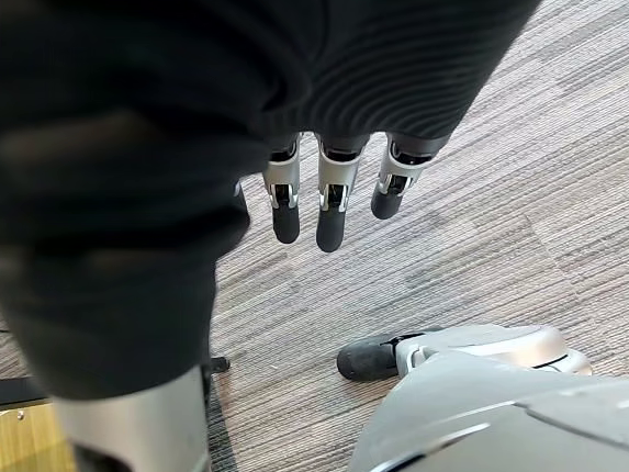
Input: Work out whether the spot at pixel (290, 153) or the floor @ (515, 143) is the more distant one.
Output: The floor @ (515, 143)
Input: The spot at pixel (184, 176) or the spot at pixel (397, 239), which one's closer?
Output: The spot at pixel (184, 176)
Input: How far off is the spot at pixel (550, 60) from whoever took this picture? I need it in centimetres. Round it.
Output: Roughly 56 centimetres
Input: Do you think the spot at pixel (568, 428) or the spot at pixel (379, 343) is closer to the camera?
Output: The spot at pixel (568, 428)
